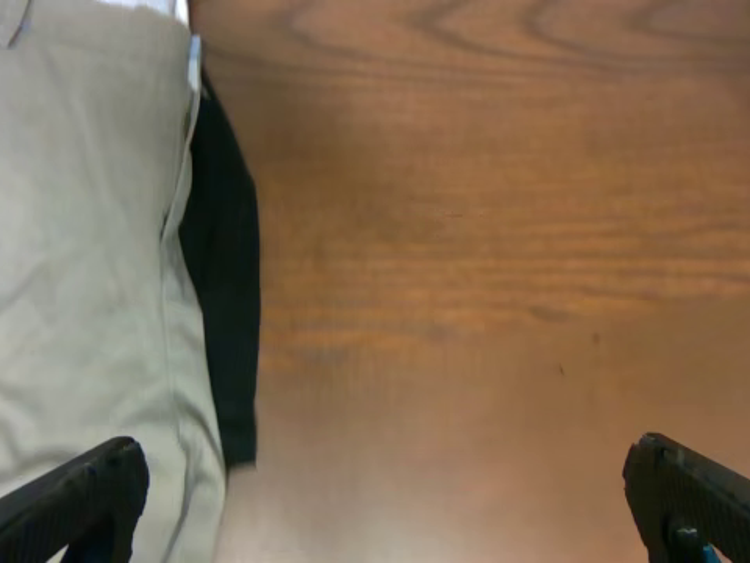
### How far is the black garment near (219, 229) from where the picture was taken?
The depth is 12.7 inches.

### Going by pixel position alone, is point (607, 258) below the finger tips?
No.

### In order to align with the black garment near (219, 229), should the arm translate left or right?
From what I can see, left.

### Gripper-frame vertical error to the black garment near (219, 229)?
The gripper should go 1.5 inches down.

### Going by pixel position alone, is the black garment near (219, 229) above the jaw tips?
Yes.

